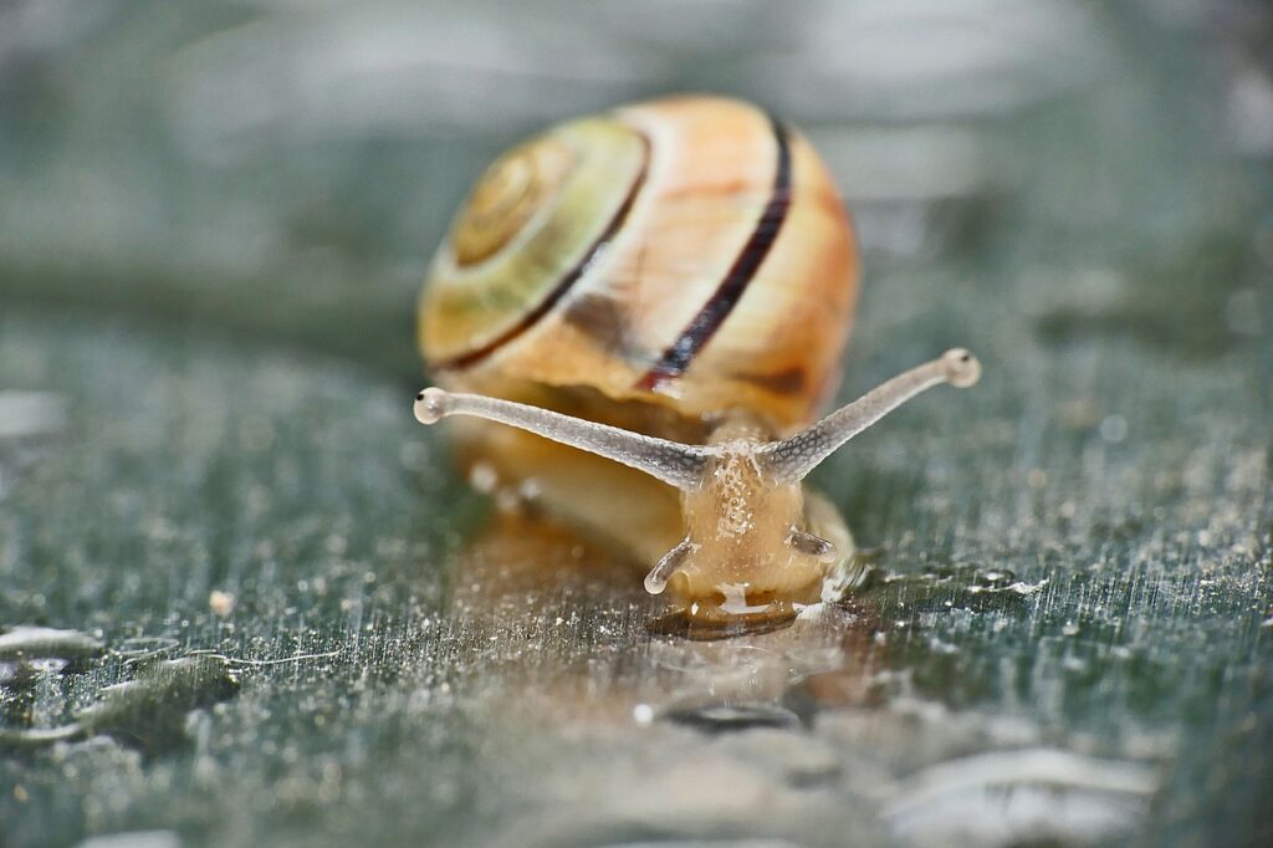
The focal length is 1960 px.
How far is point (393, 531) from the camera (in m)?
0.076
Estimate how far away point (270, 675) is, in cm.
6.5
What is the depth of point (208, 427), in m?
0.086
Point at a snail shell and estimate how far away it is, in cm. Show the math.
Position in the image: (640, 296)
Edge pixels: (458, 437), (819, 162)
Size in pixels = √((819 − 458)² + (437 − 162)²) = 454 px
True size ≈ 1.8 cm
Depth = focal length × true size / size in pixels = 1960 × 1.8 / 454 = 7.8 cm
